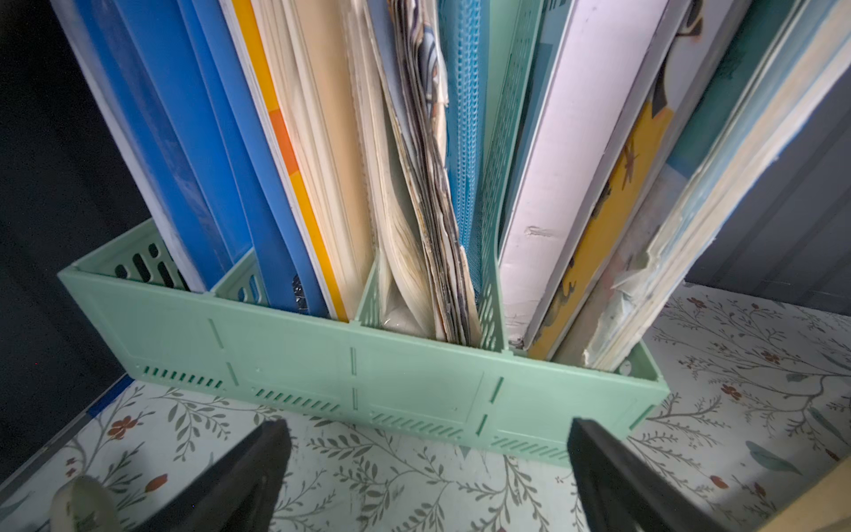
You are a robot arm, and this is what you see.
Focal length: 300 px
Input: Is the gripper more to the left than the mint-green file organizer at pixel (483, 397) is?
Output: Yes.
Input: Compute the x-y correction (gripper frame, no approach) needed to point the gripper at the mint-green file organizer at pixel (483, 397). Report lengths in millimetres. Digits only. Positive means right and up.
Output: (33, -49)
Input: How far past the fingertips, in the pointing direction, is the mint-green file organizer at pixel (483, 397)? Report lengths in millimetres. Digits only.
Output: 55
